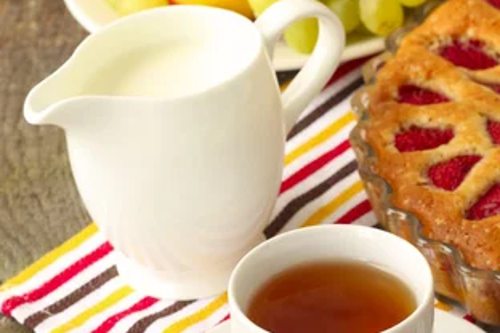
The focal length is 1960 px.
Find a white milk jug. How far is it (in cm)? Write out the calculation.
Location: (181, 135)
Edge pixels: (124, 279), (233, 13)
Size in the image = √((233 − 124)² + (279 − 13)²) = 287 px
Physical size ≈ 11.0 cm
Distance from the camera = focal length × physical size / size in the image = 1960 × 11.0 / 287 = 75.1 cm
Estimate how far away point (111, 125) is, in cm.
72.6
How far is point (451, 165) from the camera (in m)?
0.781
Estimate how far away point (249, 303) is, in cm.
68.1
